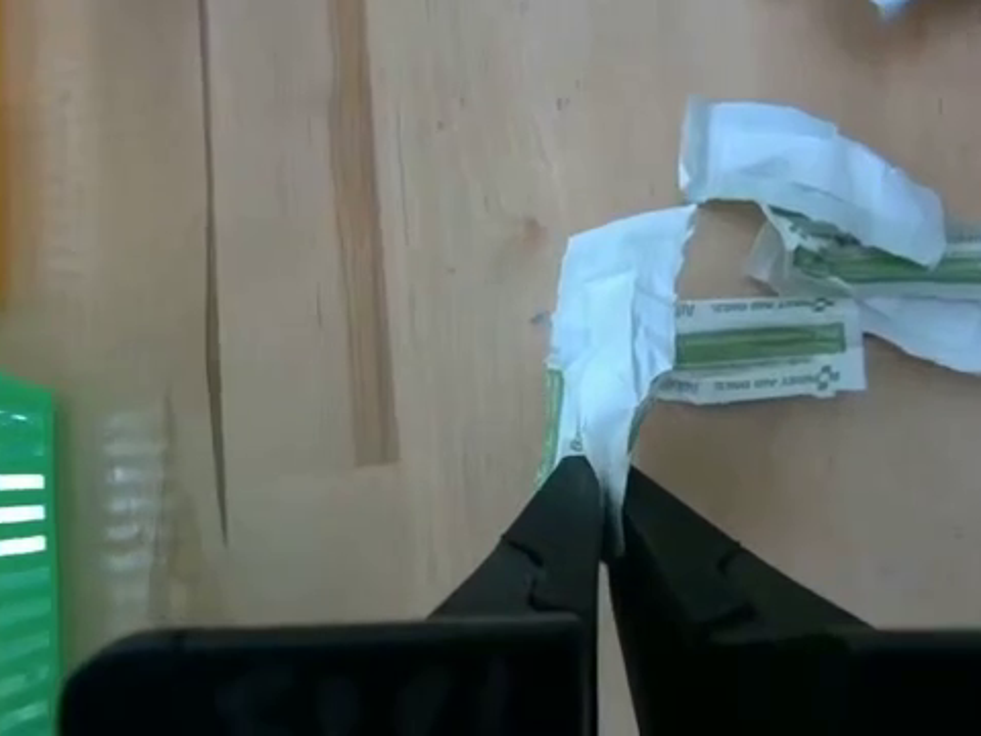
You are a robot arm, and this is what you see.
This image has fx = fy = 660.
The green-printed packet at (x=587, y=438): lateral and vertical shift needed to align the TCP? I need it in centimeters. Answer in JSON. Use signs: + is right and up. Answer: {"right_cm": -0.4, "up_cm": 0.8}
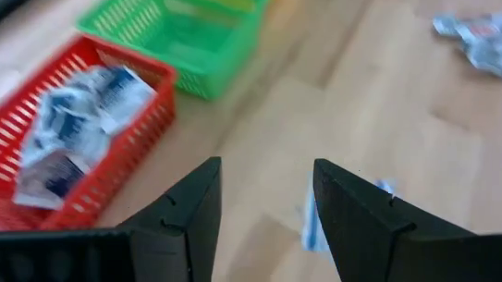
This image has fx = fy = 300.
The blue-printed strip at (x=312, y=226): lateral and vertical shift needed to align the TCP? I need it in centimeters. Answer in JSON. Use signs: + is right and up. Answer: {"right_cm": 3.9, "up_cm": -9.0}
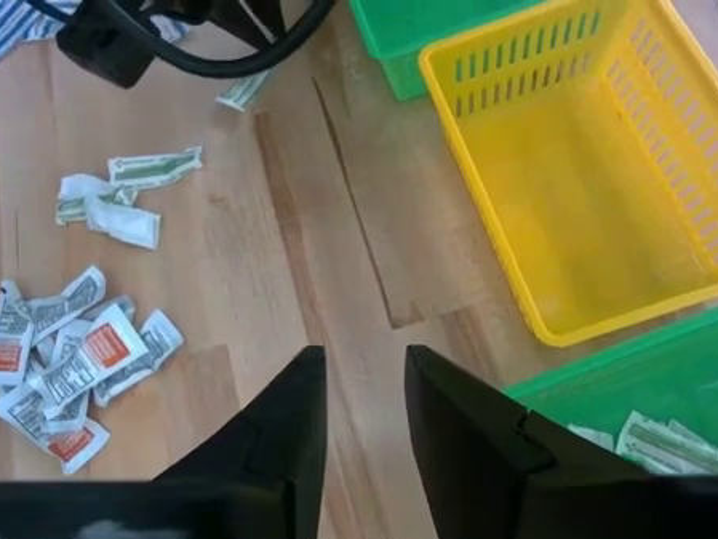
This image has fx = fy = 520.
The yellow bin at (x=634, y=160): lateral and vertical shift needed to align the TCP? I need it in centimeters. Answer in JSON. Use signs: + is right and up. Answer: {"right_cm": 14.8, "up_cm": 2.2}
